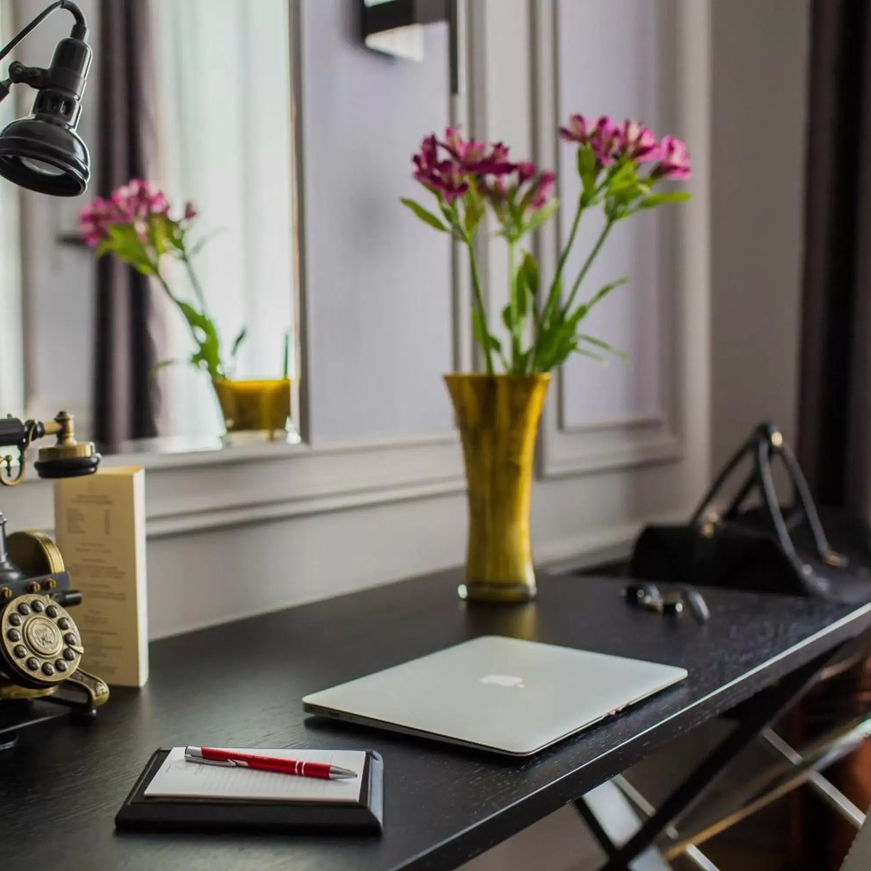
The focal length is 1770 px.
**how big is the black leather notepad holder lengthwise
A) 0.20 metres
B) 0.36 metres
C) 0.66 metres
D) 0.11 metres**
A) 0.20 metres

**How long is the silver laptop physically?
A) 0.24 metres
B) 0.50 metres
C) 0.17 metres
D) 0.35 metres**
D) 0.35 metres

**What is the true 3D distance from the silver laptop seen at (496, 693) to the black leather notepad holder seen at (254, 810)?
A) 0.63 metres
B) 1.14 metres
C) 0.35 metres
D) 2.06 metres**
C) 0.35 metres

